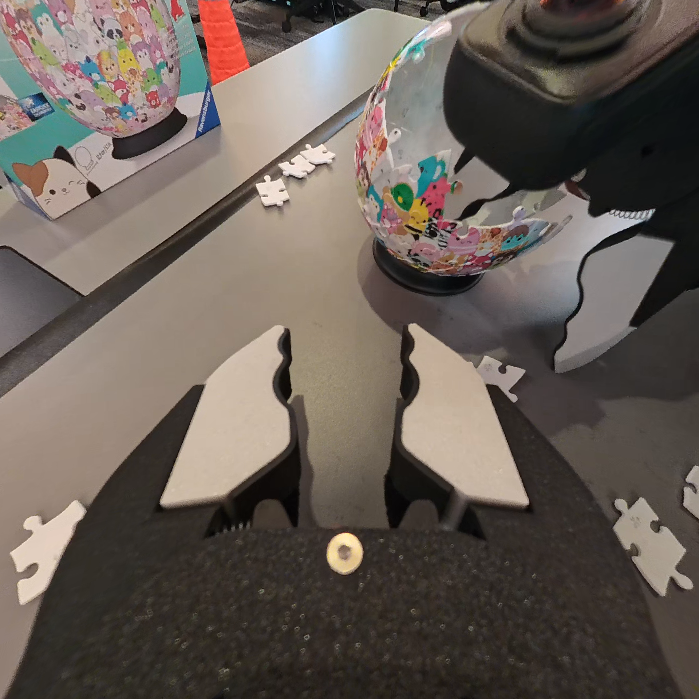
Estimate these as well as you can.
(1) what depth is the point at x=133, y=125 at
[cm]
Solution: Roughly 24.9 cm
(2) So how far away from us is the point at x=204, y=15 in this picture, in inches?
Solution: Roughly 49.9 in
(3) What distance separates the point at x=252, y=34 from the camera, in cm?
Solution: Roughly 217.3 cm
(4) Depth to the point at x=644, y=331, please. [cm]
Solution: Roughly 20.9 cm
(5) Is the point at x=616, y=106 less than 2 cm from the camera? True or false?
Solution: False
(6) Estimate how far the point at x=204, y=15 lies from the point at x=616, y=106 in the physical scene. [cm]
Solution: Roughly 197.0 cm
